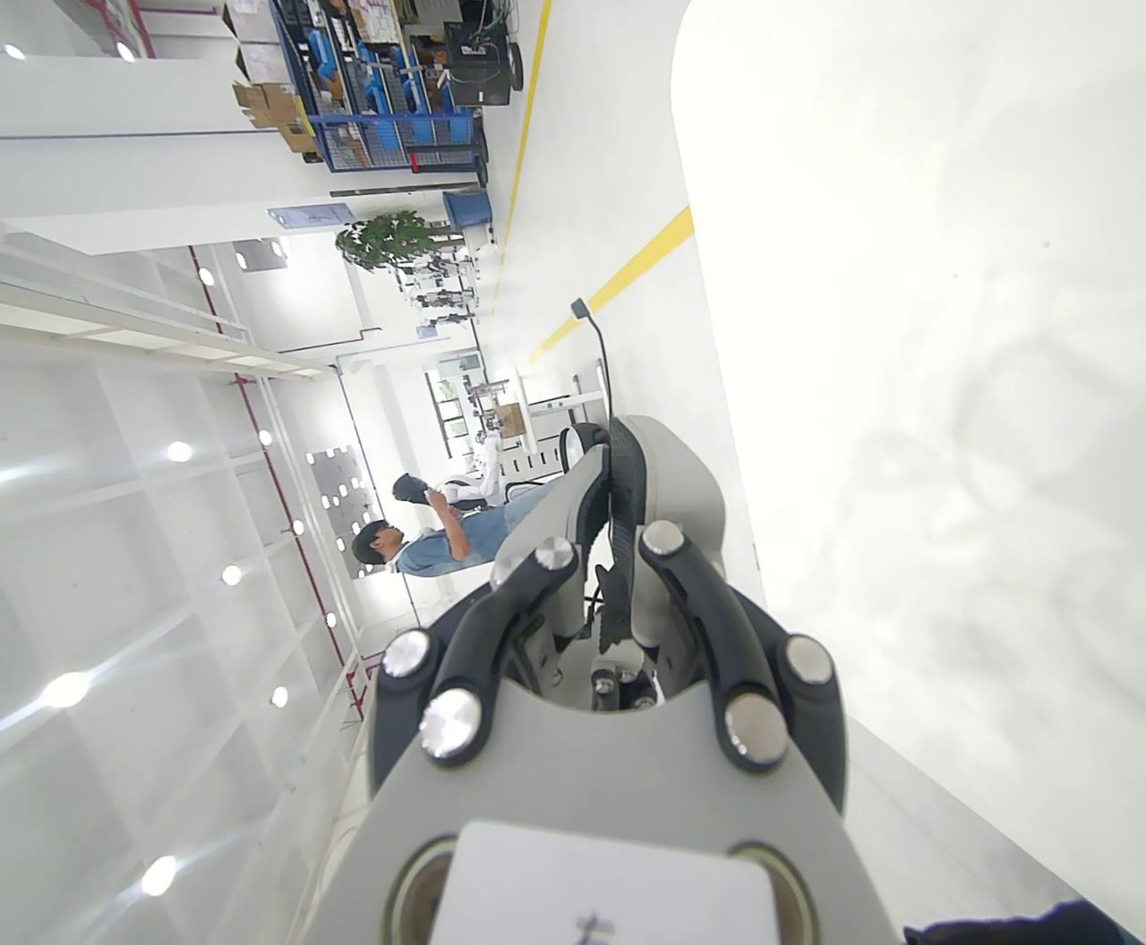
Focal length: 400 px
The potted plant appears at a camera distance of four hundred seventy-two centimetres.
The maximum extent of the potted plant is roughly one hundred thirteen centimetres.
